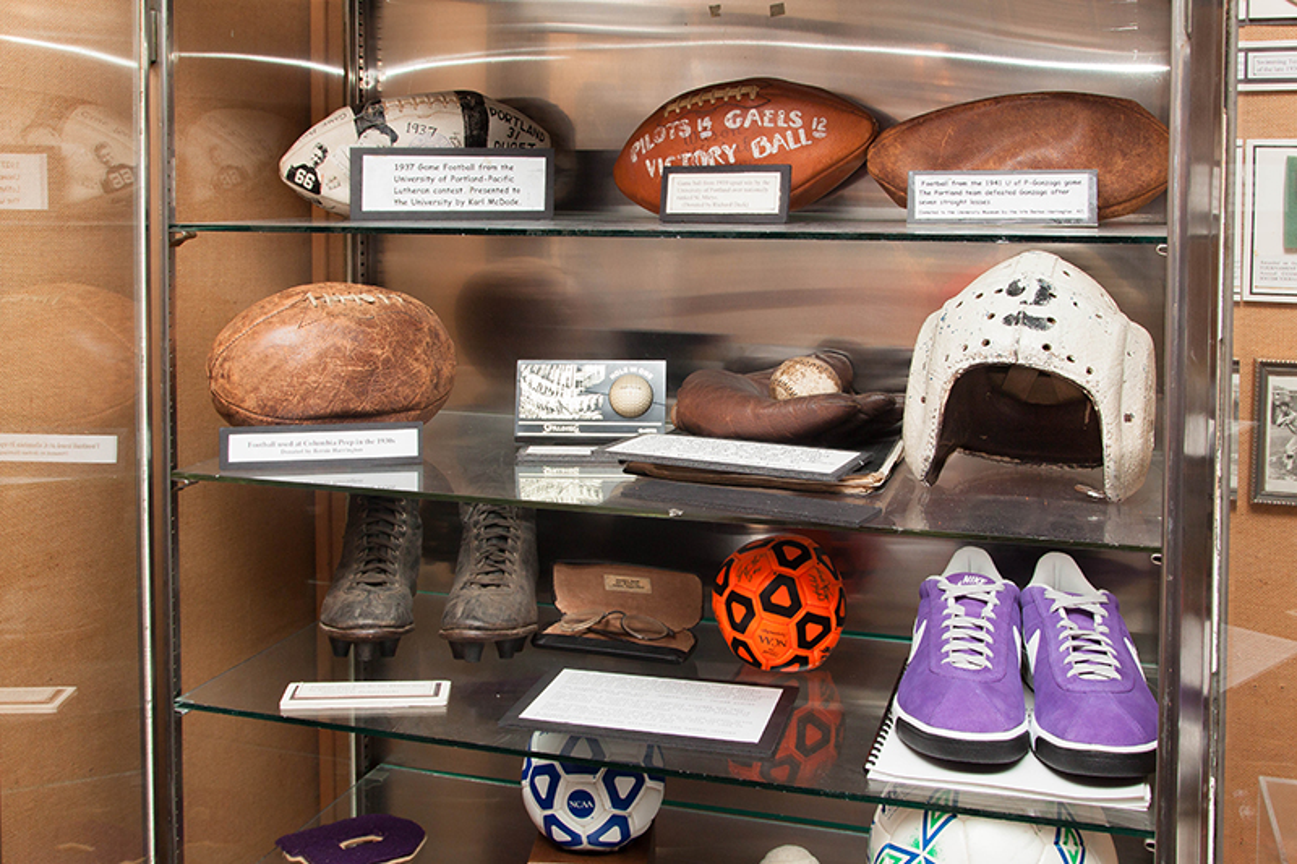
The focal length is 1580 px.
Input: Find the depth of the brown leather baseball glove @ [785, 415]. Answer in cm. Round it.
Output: 146 centimetres.
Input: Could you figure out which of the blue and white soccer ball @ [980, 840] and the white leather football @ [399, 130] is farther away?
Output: The white leather football.
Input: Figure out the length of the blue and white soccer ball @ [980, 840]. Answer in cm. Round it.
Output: 21 centimetres.
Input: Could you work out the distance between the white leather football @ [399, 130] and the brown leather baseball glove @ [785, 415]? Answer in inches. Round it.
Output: 20 inches.
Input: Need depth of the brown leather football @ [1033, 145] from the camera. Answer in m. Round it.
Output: 1.42 metres.
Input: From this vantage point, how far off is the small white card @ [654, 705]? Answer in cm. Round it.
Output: 151 centimetres.
